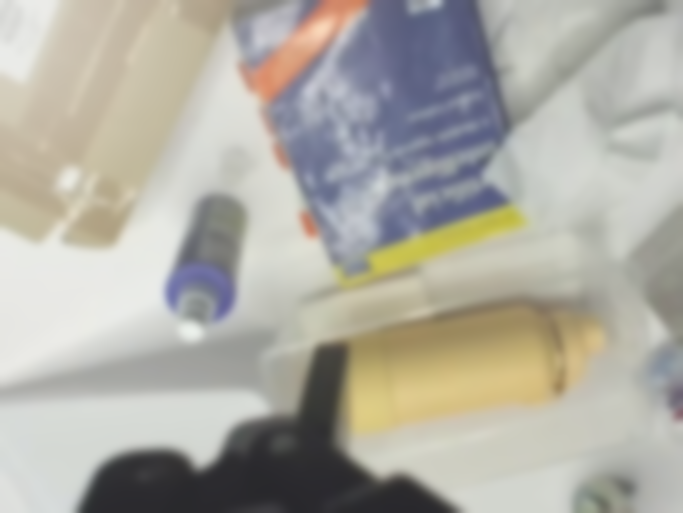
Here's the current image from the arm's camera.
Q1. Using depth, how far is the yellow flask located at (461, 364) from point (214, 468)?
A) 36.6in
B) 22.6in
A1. B

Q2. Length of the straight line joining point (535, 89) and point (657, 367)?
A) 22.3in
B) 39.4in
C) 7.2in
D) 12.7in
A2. D

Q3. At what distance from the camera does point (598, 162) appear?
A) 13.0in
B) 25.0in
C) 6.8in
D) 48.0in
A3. B

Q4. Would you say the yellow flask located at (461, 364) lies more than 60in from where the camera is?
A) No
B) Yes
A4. A

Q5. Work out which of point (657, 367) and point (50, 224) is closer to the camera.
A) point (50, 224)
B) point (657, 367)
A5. A

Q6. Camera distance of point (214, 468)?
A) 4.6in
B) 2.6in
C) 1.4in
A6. A

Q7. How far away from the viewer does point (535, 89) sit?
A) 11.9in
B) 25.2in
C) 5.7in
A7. B

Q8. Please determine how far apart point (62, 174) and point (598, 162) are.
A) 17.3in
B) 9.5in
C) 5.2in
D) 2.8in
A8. A

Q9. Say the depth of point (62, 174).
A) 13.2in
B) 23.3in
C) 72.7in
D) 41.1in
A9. B

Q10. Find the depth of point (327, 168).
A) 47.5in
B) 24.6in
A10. B

